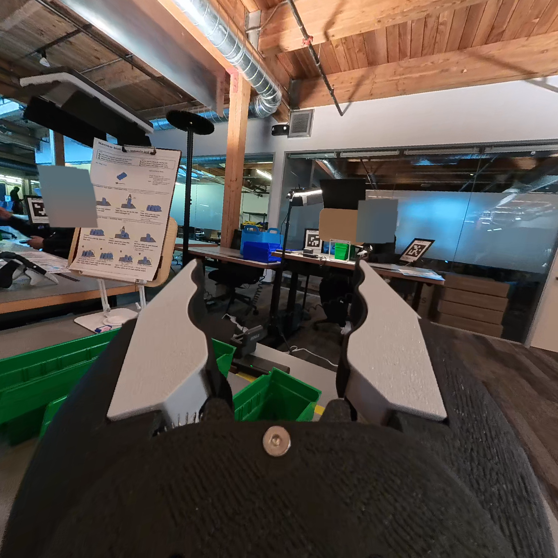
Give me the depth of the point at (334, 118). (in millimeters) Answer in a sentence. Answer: In camera coordinates, the point at (334, 118) has a depth of 3639 mm.
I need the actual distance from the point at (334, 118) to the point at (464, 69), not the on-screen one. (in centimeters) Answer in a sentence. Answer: The actual distance between the point at (334, 118) and the point at (464, 69) is close to 160.7 cm.
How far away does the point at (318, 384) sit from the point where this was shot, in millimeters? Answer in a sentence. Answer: From the viewpoint of this photo, the point at (318, 384) is 588 mm away.
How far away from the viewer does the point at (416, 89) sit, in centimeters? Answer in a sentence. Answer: The point at (416, 89) sits 307.8 cm from the camera.
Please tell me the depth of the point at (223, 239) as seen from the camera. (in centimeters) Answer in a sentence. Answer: From the lens, the point at (223, 239) is about 314.7 cm away.
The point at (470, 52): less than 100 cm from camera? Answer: No
